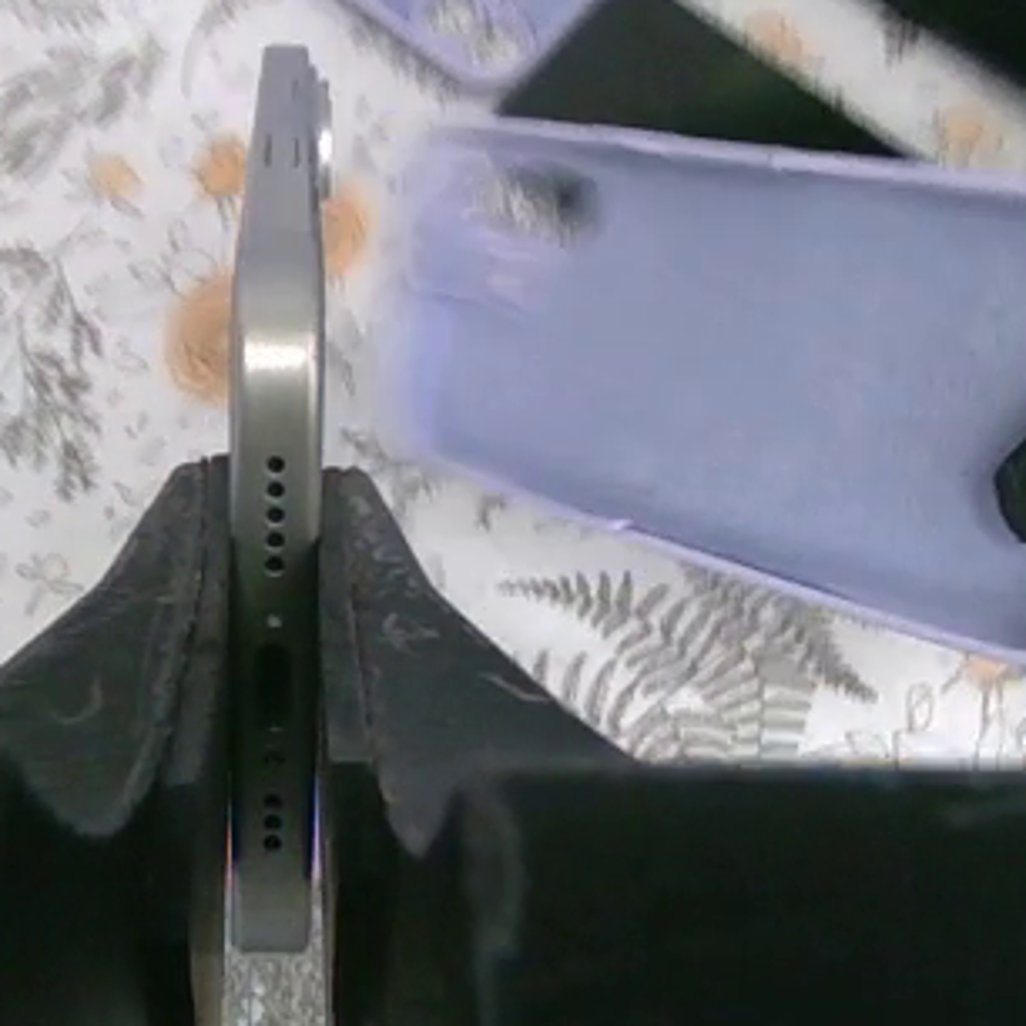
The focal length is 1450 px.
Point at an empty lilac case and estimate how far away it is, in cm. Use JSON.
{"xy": [789, 370], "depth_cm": 24.4}
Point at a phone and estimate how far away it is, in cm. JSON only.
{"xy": [276, 370], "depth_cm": 12.2}
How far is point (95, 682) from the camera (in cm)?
8.8
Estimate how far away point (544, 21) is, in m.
0.428
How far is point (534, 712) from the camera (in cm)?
8.4
